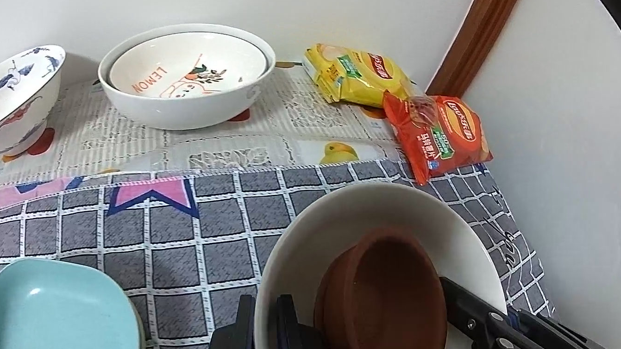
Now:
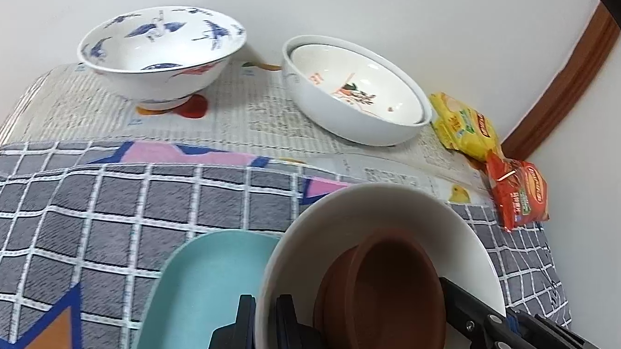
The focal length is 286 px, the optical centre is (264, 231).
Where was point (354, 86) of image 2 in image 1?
[203, 67]
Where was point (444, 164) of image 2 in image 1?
[323, 122]
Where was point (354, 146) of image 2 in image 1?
[187, 134]
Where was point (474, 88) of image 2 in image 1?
[369, 31]
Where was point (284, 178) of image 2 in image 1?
[92, 193]
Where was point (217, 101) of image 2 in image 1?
[62, 129]
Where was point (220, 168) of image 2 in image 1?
[40, 199]
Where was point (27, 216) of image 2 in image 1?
out of view
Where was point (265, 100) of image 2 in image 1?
[105, 113]
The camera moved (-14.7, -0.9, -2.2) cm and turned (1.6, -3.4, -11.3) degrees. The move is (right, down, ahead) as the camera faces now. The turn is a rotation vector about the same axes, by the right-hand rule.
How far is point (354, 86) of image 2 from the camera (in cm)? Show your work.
In image 1: (203, 67)
Lens distortion: too large to triangulate
Depth ~ 35.9 cm
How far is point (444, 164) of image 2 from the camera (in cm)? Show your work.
In image 1: (323, 122)
Lens distortion: too large to triangulate
Depth ~ 34.9 cm
